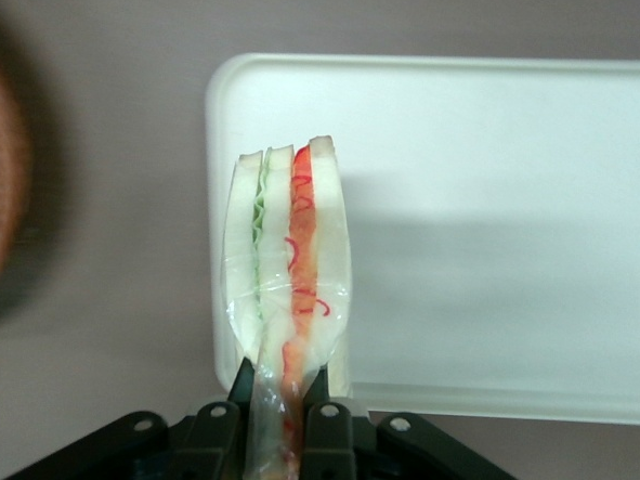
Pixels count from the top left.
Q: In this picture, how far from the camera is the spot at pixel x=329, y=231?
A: Somewhere near 14.1 centimetres.
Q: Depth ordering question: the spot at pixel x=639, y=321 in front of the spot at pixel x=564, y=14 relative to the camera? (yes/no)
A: no
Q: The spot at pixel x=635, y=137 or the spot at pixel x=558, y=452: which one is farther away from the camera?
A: It's the spot at pixel x=558, y=452.
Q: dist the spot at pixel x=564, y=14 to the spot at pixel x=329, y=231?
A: About 25.2 centimetres, straight-line.
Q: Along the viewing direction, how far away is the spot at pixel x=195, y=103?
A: Roughly 30.0 centimetres.
